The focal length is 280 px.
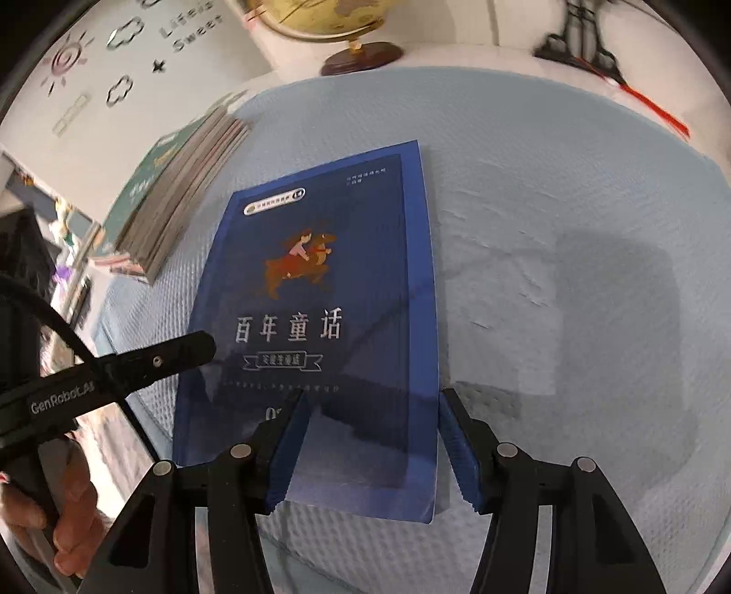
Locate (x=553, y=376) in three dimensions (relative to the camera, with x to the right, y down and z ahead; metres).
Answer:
(0.085, 0.025, 0.108)

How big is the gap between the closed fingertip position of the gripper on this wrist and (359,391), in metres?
0.008

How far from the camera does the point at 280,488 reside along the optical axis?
7.3 centimetres

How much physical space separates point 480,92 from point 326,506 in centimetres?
35.2

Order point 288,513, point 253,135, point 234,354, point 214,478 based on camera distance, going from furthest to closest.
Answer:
point 253,135, point 234,354, point 288,513, point 214,478

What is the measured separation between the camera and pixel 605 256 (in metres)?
0.11

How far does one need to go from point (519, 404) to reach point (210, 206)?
30.6cm

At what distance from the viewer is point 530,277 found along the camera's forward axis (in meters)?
0.13

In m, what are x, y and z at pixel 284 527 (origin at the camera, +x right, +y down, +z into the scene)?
(-0.047, 0.114, 0.122)

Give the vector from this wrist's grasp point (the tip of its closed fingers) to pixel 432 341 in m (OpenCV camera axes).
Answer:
(0.029, -0.028, 0.001)

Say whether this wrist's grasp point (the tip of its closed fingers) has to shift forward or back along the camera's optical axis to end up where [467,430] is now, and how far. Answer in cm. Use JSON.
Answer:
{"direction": "back", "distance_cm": 4.3}

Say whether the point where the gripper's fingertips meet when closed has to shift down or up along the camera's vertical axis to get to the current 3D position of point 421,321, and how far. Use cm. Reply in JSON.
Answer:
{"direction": "up", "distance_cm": 3.7}

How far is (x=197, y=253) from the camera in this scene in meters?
0.22

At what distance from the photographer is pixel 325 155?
20.6 centimetres

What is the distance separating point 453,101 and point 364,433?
27.9 cm

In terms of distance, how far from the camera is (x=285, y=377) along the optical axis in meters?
0.15

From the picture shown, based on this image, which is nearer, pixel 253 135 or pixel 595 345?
pixel 595 345

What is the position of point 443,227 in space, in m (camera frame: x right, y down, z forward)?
(0.042, -0.055, 0.150)

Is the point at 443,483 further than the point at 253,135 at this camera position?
No

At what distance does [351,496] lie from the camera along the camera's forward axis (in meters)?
0.12

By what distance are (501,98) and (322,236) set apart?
0.22 metres

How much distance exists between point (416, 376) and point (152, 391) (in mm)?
221

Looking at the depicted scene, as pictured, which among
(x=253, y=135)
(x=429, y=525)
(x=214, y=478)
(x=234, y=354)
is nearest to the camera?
(x=214, y=478)

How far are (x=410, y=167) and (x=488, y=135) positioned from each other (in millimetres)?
72

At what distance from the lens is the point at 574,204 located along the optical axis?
12.9 centimetres

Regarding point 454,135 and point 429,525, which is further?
point 454,135

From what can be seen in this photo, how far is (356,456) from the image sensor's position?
0.12 meters
